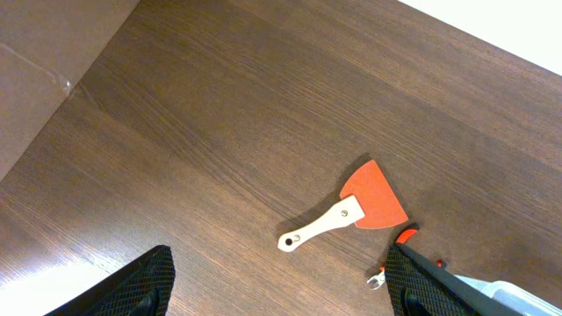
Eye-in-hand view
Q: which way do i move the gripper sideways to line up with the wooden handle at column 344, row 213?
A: Right.
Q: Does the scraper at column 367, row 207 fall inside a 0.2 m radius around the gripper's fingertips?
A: No.
